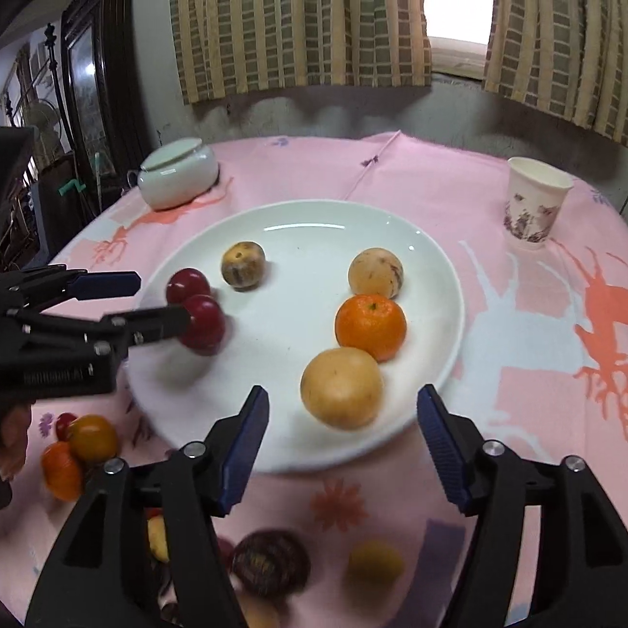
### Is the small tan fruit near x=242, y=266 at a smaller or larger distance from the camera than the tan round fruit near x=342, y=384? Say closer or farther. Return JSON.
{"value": "farther"}

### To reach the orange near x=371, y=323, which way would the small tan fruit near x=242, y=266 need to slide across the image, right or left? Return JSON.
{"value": "right"}

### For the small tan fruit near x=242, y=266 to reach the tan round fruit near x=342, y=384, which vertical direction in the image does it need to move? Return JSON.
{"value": "down"}

